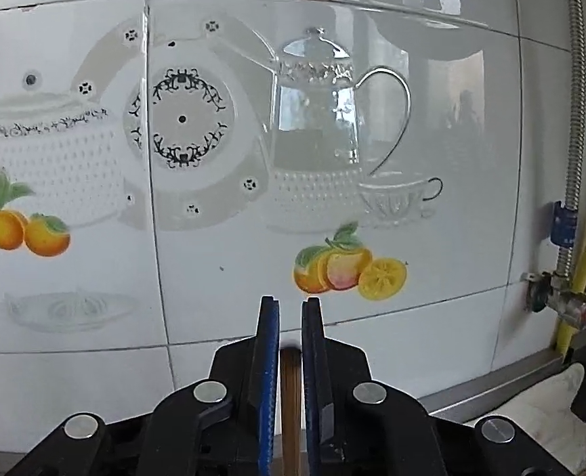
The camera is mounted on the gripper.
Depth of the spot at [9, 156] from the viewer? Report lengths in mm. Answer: 229 mm
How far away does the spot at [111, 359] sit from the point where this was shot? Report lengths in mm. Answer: 288 mm
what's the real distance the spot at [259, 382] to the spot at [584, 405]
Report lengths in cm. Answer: 62.1 cm
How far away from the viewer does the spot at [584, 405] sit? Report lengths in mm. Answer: 469 mm
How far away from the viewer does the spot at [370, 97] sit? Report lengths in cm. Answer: 29.7 cm
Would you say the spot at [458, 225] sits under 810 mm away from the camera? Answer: Yep
